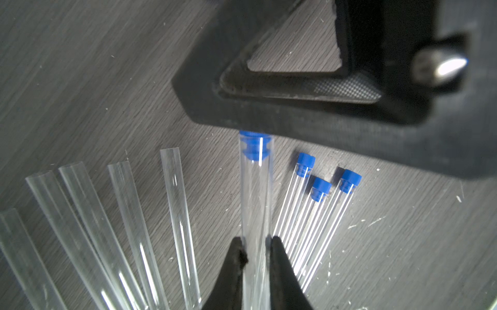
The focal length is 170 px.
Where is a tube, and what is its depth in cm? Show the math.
Position in the image: (119, 170)
Endpoints: (129, 240), (148, 234)
Size in the image = sqrt((148 - 129)^2 + (240 - 234)^2) = 20 px
Real size: about 1.8 cm
Distance = focal length * real size / size in the image = 170 * 1.8 / 20 = 15.3 cm
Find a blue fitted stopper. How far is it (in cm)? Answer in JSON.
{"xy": [351, 179], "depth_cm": 16.6}
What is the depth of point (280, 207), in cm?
17.3
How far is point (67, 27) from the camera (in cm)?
14.9
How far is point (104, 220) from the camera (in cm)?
16.0
